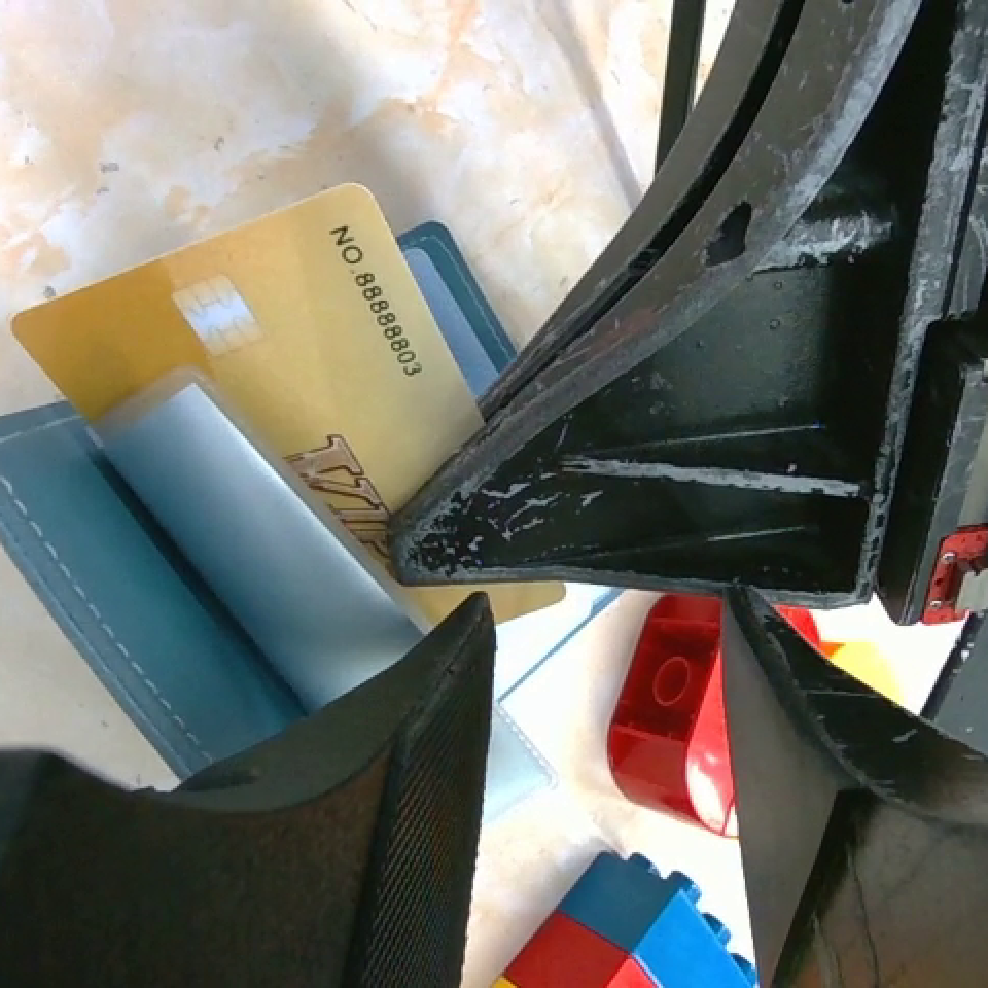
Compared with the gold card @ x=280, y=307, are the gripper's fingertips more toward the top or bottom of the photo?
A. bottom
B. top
A.
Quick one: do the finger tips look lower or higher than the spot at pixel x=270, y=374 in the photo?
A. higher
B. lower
B.
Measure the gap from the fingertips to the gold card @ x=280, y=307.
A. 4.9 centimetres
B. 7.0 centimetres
B.
